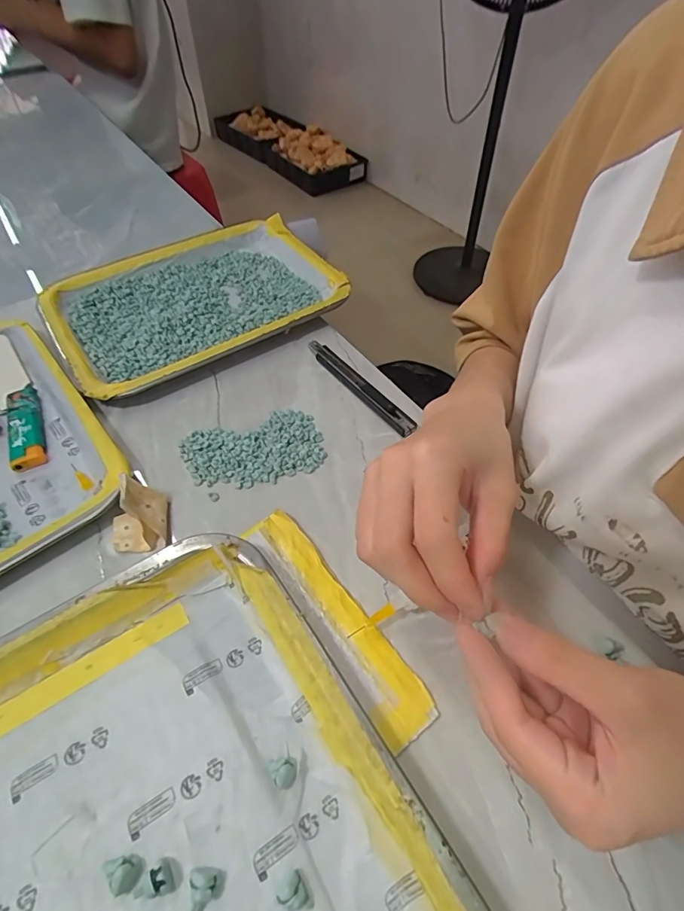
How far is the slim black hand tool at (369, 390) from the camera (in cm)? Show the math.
Edge pixels: (309, 343), (412, 432)
Physical size across the line of sight: about 11.3 cm
Size in the image = sqrt((412 - 309)^2 + (432 - 343)^2) = 136 px
Focal length: about 470 px
Distance = focal length * physical size / size in the image = 470 * 11.3 / 136 = 39.1 cm
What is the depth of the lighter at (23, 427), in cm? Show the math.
Edge pixels: (25, 385), (32, 469)
Physical size across the line of sight: about 6.5 cm
Size in the image = sqrt((32 - 25)^2 + (469 - 385)^2) = 84 px
Distance = focal length * physical size / size in the image = 470 * 6.5 / 84 = 36.4 cm
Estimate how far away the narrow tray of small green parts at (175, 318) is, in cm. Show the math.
Edge pixels: (59, 354), (308, 249)
Physical size across the line of sight: about 26.1 cm
Size in the image = sqrt((308 - 59)^2 + (354 - 249)^2) = 270 px
Distance = focal length * physical size / size in the image = 470 * 26.1 / 270 = 45.4 cm
